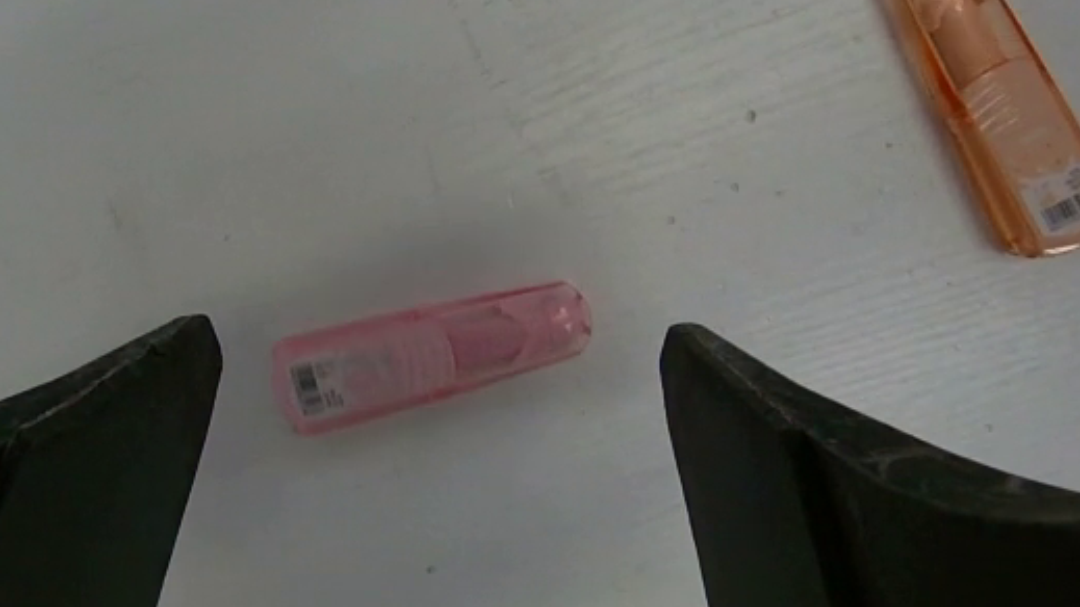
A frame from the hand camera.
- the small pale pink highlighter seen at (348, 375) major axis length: 8.5 cm.
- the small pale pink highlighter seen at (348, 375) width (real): 2.4 cm.
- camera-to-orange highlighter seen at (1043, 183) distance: 19.7 cm.
